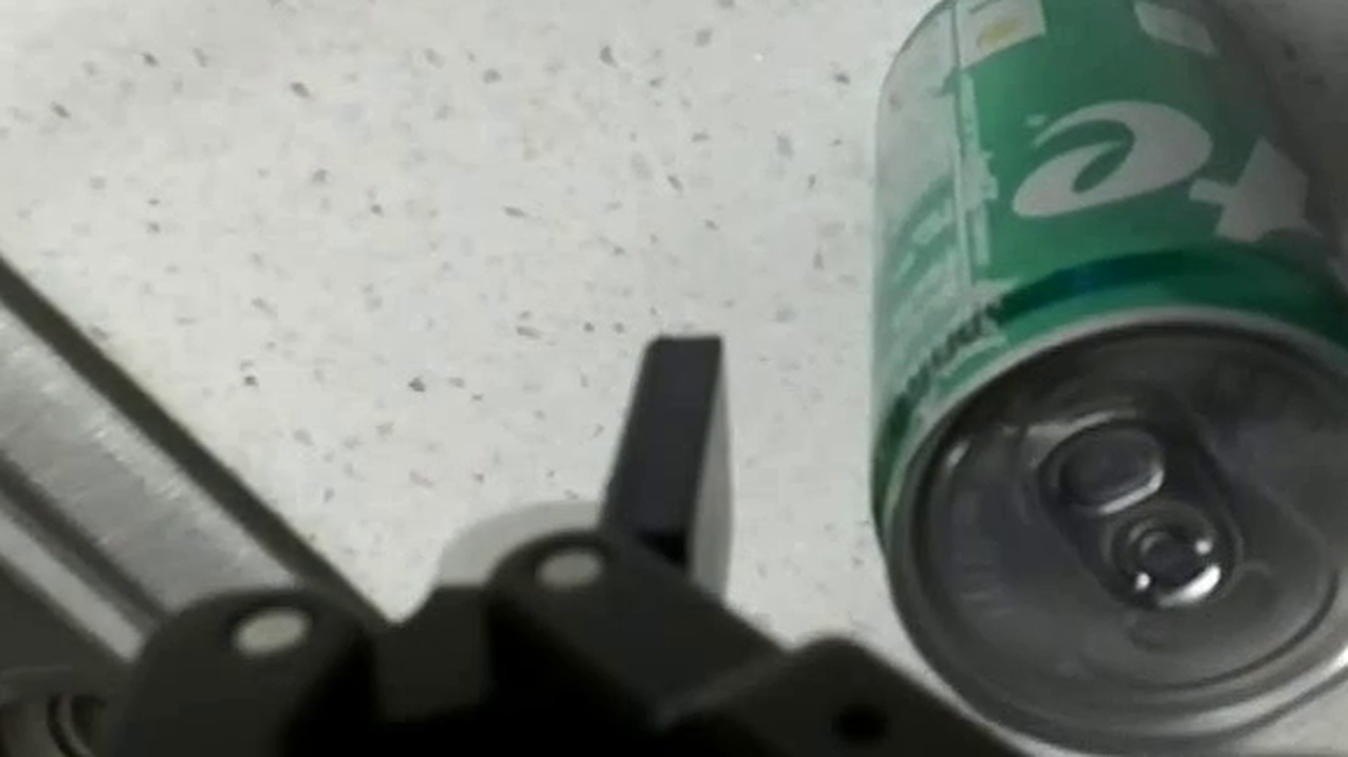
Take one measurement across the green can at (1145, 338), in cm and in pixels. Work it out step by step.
Actual size ≈ 5.2 cm
Edges: (869, 476), (1338, 242)
Apparent size = sqrt((1338 - 869)^2 + (476 - 242)^2) = 524 px
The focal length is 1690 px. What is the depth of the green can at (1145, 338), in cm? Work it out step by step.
Depth = focal length * actual size / apparent size = 1690 * 5.2 / 524 = 16.8 cm
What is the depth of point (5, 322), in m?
0.271
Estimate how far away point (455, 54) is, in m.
0.251
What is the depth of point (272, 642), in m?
0.105
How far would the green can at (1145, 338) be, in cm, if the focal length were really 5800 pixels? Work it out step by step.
Depth = focal length * actual size / apparent size = 5800 * 5.2 / 524 = 57.6 cm
